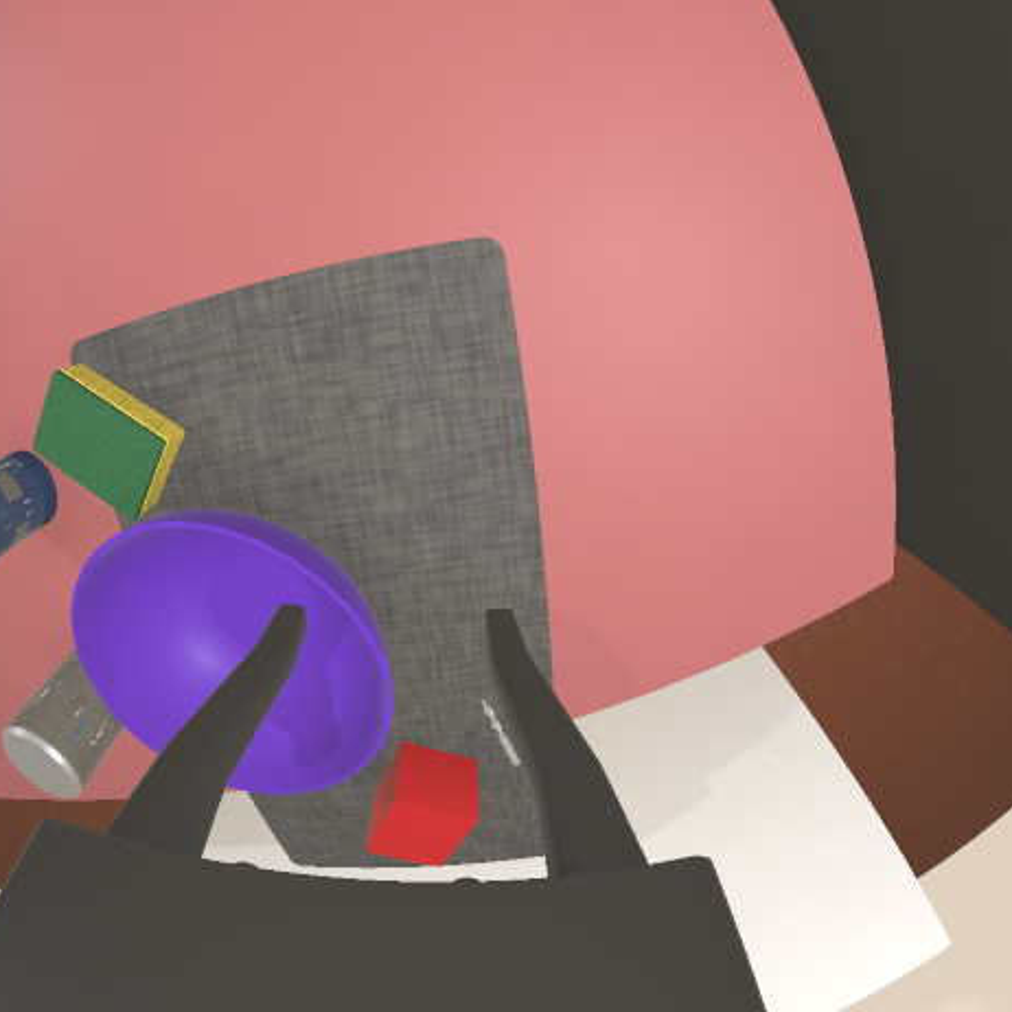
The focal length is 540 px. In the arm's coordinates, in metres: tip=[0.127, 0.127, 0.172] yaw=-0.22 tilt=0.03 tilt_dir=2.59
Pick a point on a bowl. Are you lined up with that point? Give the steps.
Bowl: pixel (204, 623)
Spot straight below the gripper: (421, 462)
Gap right in the image ≈ -0.151 m
Gap up in the image ≈ -0.116 m
Image right, in the arm's axes = (cos(yaw), sin(yaw)) = (cos(-0.22), sin(-0.22)) = (0.976, -0.218)
Image up, in the arm's axes = (-sin(yaw), cos(yaw)) = (0.218, 0.976)
Move = gap right · image right + gap up · image up = -0.151 · (0.976, -0.218) + (-0.116) · (0.218, 0.976) = (-0.173, -0.080) m
New position = tip + move = (0.127, 0.127) + (-0.173, -0.080) = (-0.046, 0.047) m
Distance to move = √((-0.173)² + (-0.080)²) = 0.191 m
Lined up (within 0.02 m)? 0.191 ≥ 0.02, so no
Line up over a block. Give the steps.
Block: pixel (423, 805)
Spot straight below the gripper: (421, 462)
Gap right in the image ≈ 0.003 m
Gap up in the image ≈ -0.230 m
Image right, in the arm's axes = (cos(yaw), sin(yaw)) = (cos(-0.22), sin(-0.22)) = (0.976, -0.218)
Image up, in the arm's axes = (-sin(yaw), cos(yaw)) = (0.218, 0.976)
Move = gap right · image right + gap up · image up = 0.003 · (0.976, -0.218) + (-0.230) · (0.218, 0.976) = (-0.047, -0.225) m
New position = tip + move = (0.127, 0.127) + (-0.047, -0.225) = (0.080, -0.098) m
Distance to move = √((-0.047)² + (-0.225)²) = 0.230 m
Lined up already (within 0.02 m)? 0.230 ≥ 0.02, so no
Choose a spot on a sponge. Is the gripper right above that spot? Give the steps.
Sponge: pixel (106, 439)
Spot straight below the gripper: (421, 462)
Gap right in the image ≈ -0.184 m
Gap up in the image ≈ 0.024 m
Image right, in the arm's axes = (cos(yaw), sin(yaw)) = (cos(-0.22), sin(-0.22)) = (0.976, -0.218)
Image up, in the arm's axes = (-sin(yaw), cos(yaw)) = (0.218, 0.976)
Move = gap right · image right + gap up · image up = -0.184 · (0.976, -0.218) + 0.024 · (0.218, 0.976) = (-0.174, 0.064) m
New position = tip + move = (0.127, 0.127) + (-0.174, 0.064) = (-0.047, 0.191) m
Distance to move = √((-0.174)² + 0.064²) = 0.185 m
Lined up (within 0.02 m)? 0.185 ≥ 0.02, so no
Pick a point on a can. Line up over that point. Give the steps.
Can: pixel (62, 732)
Spot straight below the gripper: (421, 462)
Gap right in the image ≈ -0.249 m
Gap up in the image ≈ -0.169 m
Image right, in the arm's axes = (cos(yaw), sin(yaw)) = (cos(-0.22), sin(-0.22)) = (0.976, -0.218)
Image up, in the arm's axes = (-sin(yaw), cos(yaw)) = (0.218, 0.976)
Move = gap right · image right + gap up · image up = -0.249 · (0.976, -0.218) + (-0.169) · (0.218, 0.976) = (-0.280, -0.111) m
New position = tip + move = (0.127, 0.127) + (-0.280, -0.111) = (-0.153, 0.016) m
Distance to move = √((-0.280)² + (-0.111)²) = 0.301 m
Lined up already (within 0.02 m)? 0.301 ≥ 0.02, so no
